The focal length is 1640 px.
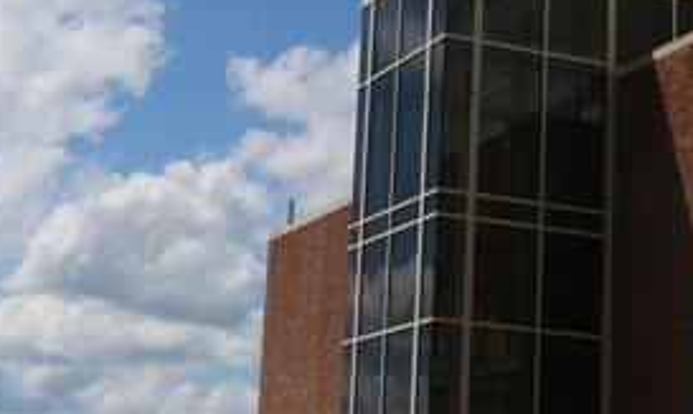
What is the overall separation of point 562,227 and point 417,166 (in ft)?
9.64

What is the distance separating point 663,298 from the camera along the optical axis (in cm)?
2909

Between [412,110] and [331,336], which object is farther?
[331,336]

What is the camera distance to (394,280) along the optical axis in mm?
31216

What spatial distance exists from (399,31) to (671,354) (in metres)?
8.39

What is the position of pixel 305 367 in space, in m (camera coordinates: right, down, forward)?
(-1.00, 3.97, 41.19)

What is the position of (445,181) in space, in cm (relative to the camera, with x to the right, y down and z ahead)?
(181, -46, 2998)

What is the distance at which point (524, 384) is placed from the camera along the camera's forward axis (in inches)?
1169

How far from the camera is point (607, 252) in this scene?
101 feet

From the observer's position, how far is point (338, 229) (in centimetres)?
3976

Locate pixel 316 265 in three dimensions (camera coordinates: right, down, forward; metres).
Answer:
(-0.76, 1.46, 41.30)

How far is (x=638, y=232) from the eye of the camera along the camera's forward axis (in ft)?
98.7

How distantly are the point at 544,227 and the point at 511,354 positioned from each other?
2476 millimetres

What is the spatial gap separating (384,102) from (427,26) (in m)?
2.27

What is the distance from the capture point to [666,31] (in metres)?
31.8

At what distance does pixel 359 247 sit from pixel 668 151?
6.80 meters

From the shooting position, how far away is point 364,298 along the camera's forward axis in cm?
3250

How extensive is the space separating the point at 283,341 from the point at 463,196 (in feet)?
46.4

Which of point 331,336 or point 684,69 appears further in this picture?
point 331,336

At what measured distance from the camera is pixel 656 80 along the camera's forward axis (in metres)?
30.3
